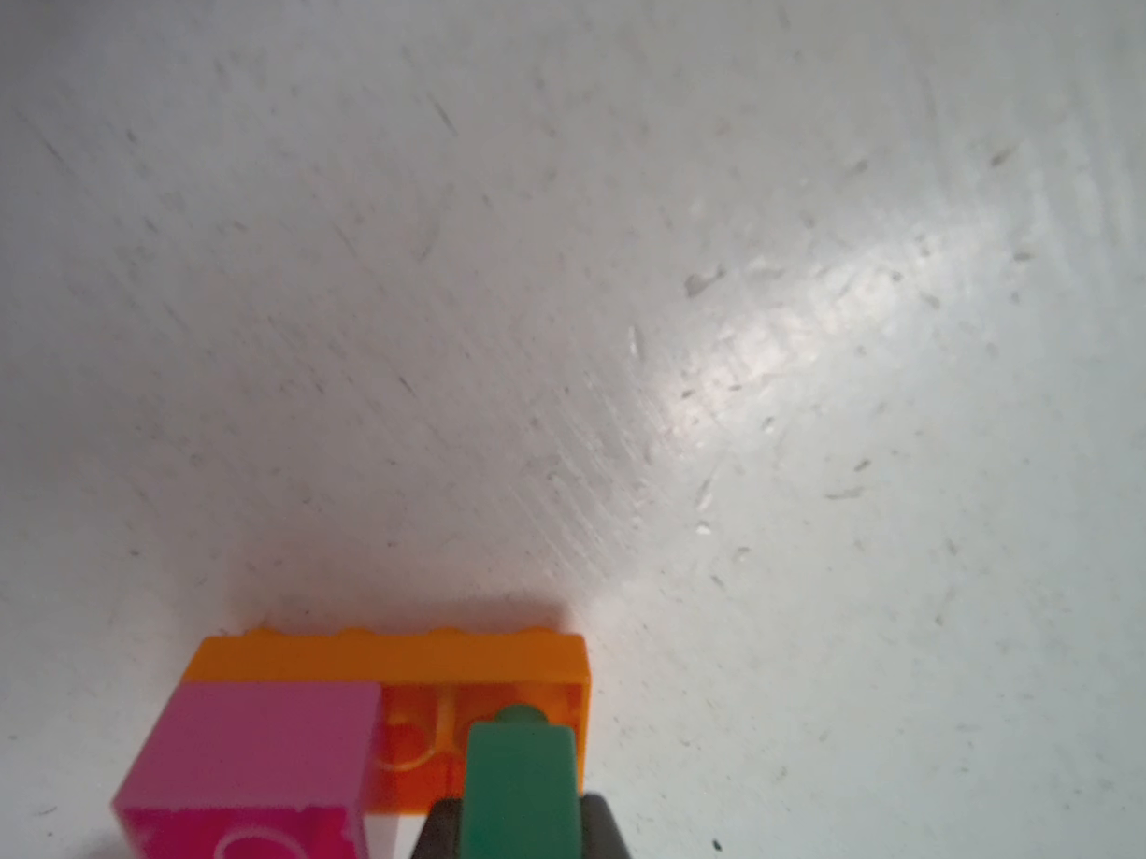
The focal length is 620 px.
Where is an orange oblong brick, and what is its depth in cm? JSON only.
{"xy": [447, 674], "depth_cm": 9.8}
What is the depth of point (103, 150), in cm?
7.5
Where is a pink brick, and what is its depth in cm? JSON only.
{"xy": [248, 786], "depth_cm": 8.1}
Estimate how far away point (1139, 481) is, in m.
0.094
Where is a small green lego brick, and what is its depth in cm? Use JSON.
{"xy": [522, 786], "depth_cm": 8.1}
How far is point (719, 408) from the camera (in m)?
0.089
